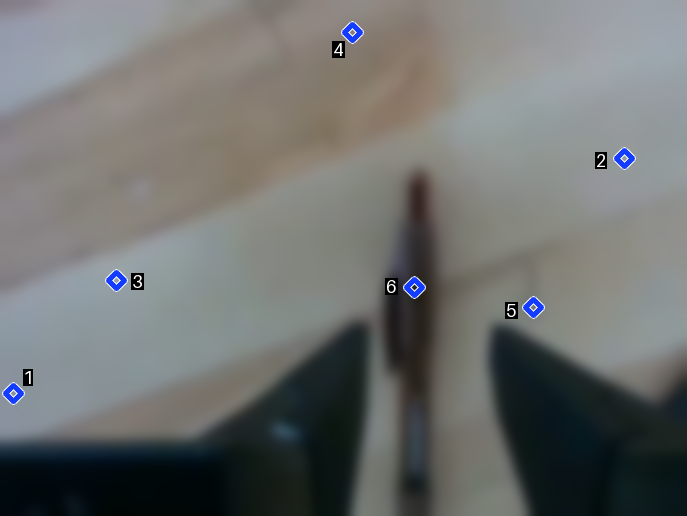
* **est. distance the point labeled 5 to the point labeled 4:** 96 millimeters
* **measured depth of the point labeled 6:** 135 millimeters
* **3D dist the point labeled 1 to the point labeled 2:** 206 millimeters
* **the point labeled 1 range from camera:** 162 millimeters
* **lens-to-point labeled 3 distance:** 147 millimeters
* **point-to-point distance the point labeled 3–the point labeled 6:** 90 millimeters
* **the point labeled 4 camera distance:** 123 millimeters
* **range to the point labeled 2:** 126 millimeters
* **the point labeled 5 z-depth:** 140 millimeters
